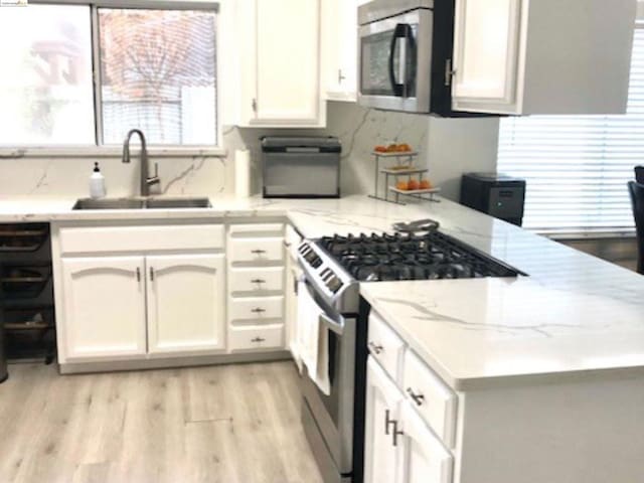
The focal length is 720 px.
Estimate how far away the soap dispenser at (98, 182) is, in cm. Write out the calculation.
Opposite edges: (95, 161), (98, 198)
True span ≈ 20.4 cm
Span in pixels = sqrt((98 - 95)^2 + (198 - 161)^2) = 37 px
Depth = focal length * true span / span in pixels = 720 * 20.4 / 37 = 397.0 cm
